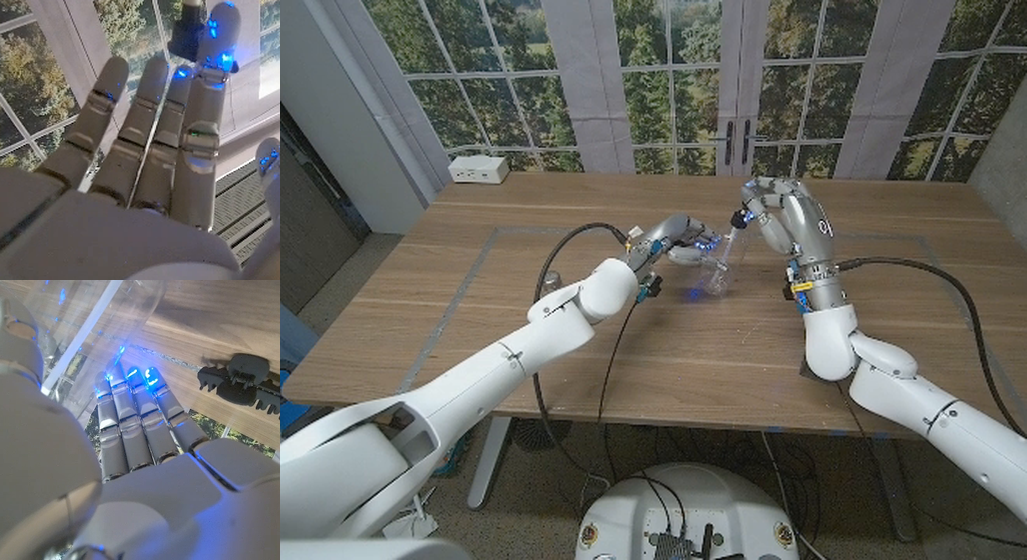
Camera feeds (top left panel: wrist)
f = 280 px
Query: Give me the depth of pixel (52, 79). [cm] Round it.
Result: 57 cm, roughly.
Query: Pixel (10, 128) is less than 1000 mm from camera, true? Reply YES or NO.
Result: YES
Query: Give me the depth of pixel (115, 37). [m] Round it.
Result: It's 0.57 m away.
